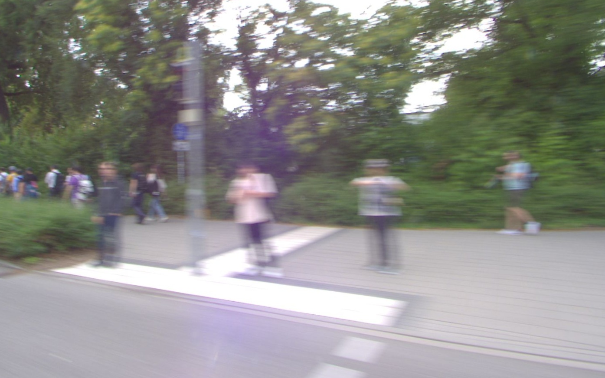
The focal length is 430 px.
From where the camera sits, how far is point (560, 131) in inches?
562

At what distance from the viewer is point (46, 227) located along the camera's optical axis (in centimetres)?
751

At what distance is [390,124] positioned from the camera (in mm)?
13008

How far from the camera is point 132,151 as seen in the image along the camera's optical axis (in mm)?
16558

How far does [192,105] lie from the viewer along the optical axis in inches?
248

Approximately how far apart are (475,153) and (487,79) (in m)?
6.18

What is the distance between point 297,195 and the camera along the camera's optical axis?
11.8 m

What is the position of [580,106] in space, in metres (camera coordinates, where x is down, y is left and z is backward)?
(-2.50, -8.69, -14.36)

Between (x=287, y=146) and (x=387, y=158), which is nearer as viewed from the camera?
(x=387, y=158)

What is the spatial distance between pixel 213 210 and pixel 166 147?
5185 millimetres

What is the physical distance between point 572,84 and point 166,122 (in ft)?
51.6

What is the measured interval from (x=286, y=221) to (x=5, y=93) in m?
22.3

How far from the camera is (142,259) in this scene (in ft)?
24.8

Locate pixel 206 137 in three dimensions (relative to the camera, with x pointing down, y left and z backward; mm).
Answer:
(-1733, 3373, -14562)

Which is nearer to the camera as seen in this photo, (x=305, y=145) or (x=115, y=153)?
(x=305, y=145)

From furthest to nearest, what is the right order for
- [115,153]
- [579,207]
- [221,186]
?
1. [115,153]
2. [221,186]
3. [579,207]

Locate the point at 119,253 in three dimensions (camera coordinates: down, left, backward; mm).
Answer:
(1071, 3157, -7070)

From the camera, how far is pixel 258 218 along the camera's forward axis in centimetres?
642

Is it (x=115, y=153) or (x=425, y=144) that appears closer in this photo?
(x=425, y=144)

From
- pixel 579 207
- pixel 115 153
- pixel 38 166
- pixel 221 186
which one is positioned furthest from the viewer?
pixel 38 166

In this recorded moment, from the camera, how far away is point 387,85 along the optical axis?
12.5 m

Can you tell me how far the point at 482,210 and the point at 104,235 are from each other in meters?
8.64

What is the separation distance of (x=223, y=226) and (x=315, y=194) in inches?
105
